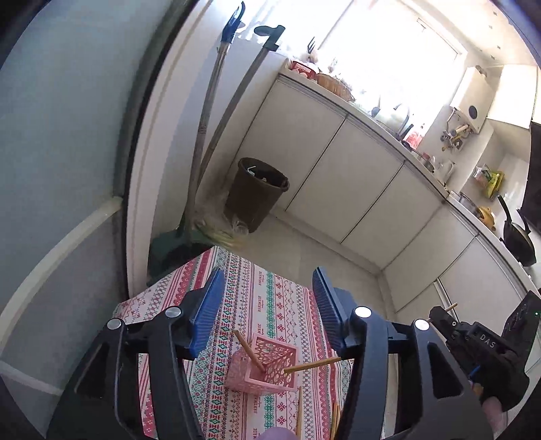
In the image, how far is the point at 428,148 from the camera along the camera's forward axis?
4.203 feet

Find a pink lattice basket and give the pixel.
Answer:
(267, 369)

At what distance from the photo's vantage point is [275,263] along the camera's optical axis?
97.0cm

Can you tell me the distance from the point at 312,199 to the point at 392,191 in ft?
1.539

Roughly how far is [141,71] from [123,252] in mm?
253

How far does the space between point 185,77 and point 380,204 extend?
1.160 m

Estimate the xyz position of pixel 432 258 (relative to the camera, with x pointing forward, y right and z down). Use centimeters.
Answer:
(89.4, 90.9, 20.9)

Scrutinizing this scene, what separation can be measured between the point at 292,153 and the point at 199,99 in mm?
699

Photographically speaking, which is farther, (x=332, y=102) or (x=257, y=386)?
(x=332, y=102)

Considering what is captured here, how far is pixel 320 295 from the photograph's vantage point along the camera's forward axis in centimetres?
10.2

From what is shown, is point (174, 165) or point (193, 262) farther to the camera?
point (174, 165)

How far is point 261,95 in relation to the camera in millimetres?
876

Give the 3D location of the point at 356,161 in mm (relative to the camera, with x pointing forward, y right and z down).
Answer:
(1002, 454, -311)

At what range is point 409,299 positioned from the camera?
91.4 cm

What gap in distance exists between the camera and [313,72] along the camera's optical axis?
91.2cm

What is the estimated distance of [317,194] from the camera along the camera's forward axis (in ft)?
3.716

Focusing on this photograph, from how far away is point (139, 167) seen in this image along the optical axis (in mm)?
202

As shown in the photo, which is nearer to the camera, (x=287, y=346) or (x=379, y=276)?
(x=287, y=346)
